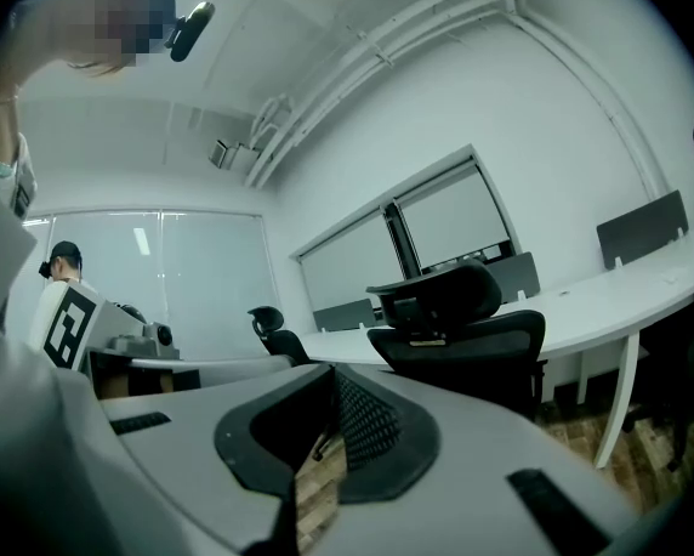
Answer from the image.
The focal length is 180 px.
the chair seen at (465, 325) z-depth: 1.2 feet
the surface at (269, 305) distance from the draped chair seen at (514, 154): not visible
